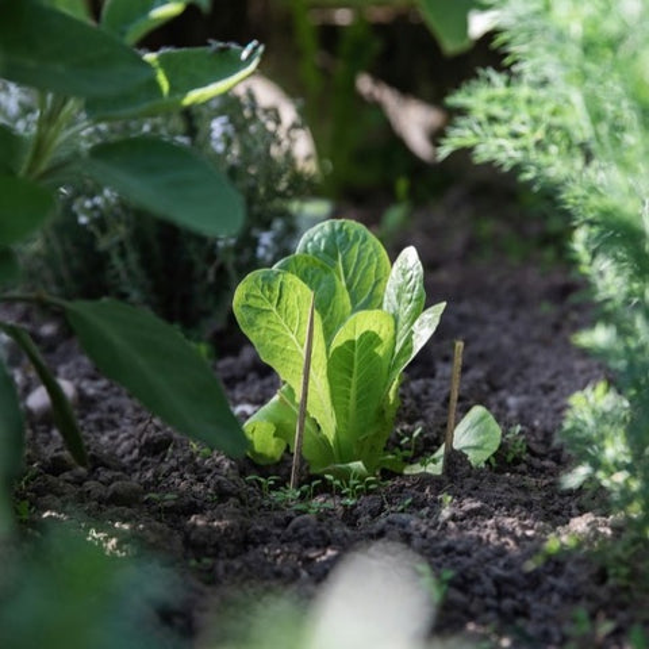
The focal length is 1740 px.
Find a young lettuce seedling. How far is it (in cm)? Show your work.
Pixel: (340, 345)
Edges: (318, 472), (350, 221)
Apparent span = √((350 - 318)² + (472 - 221)²) = 253 px
Real span ≈ 14.2 cm
Depth = focal length · real span / apparent span = 1740 · 14.2 / 253 = 97.7 cm
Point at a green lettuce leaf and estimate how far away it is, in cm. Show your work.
Pixel: (285, 335)
Edges: (254, 272), (333, 437)
Apparent span = √((333 - 254)² + (437 - 272)²) = 183 px
Real span ≈ 10.0 cm
Depth = focal length · real span / apparent span = 1740 · 10.0 / 183 = 95.1 cm
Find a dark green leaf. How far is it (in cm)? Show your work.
Pixel: (157, 369)
Edges: (65, 302), (245, 446)
Apparent span = √((245 - 65)² + (446 - 302)²) = 231 px
Real span ≈ 11.4 cm
Depth = focal length · real span / apparent span = 1740 · 11.4 / 231 = 85.9 cm
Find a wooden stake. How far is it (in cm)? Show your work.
Pixel: (303, 398)
Edges: (294, 488), (314, 294)
Apparent span = √((314 - 294)² + (488 - 294)²) = 195 px
Real span ≈ 10.6 cm
Depth = focal length · real span / apparent span = 1740 · 10.6 / 195 = 94.6 cm
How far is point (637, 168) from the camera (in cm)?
86.3
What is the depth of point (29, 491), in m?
0.942
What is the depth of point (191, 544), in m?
0.889
